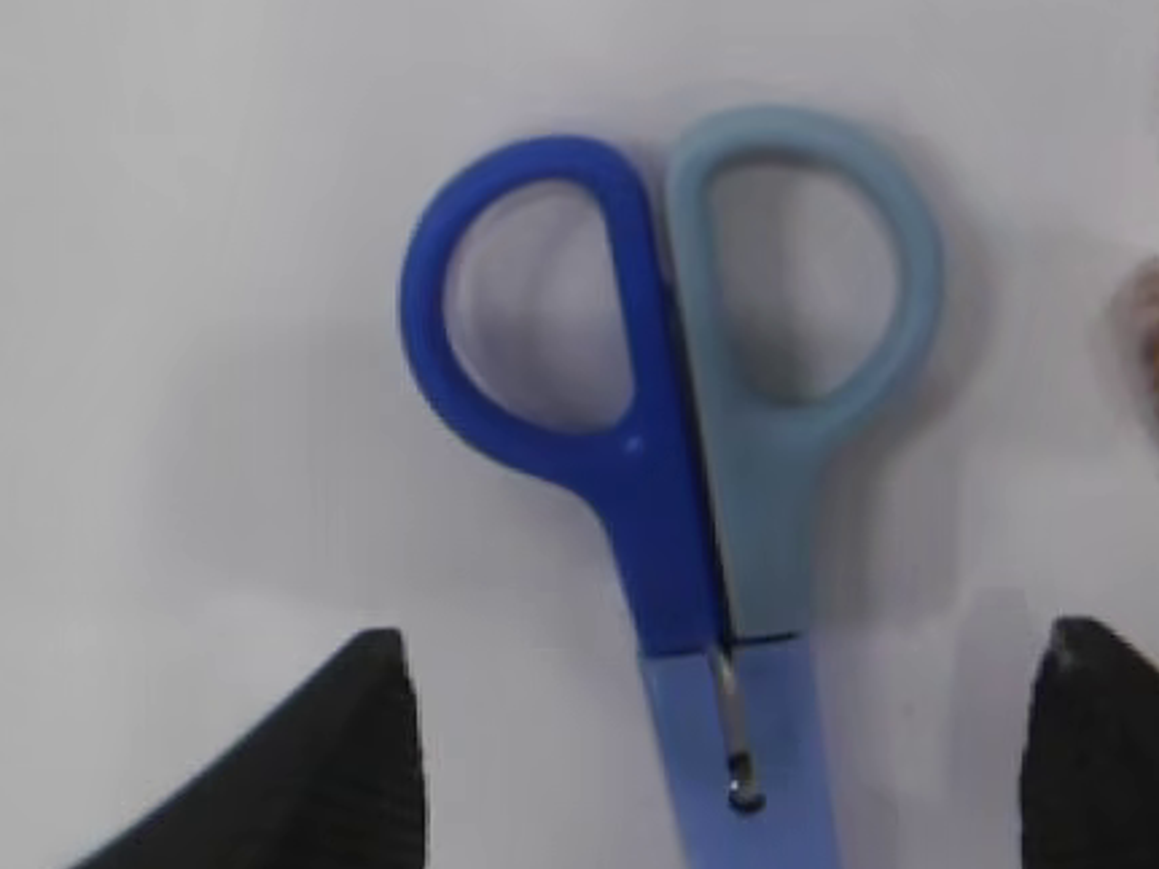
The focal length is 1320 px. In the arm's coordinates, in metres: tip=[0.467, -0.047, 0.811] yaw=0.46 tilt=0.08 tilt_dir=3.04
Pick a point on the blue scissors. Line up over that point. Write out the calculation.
Blue scissors: at (684, 490)
Where the gripper would land: (725, 570)
Gap right in the image ~ -0.004 m
Gap up in the image ~ 0.008 m
Image right, in the arm's axes = (cos(yaw), sin(yaw)) = (cos(0.46), sin(0.46)) = (0.896, 0.444)
Image up, in the arm's axes = (-sin(yaw), cos(yaw)) = (-0.444, 0.896)
Move = gap right * image right + gap up * image up = -0.004 * (0.896, 0.444) + 0.008 * (-0.444, 0.896) = (-0.007, 0.005) m
Goal = tip + move = (0.467, -0.047) + (-0.007, 0.005) = (0.460, -0.042) m
Length of the move = sqrt((-0.007)**2 + 0.005**2) = 0.009 m
Lined up to begin with (within 0.02 m)? 0.009 < 0.02, so yes
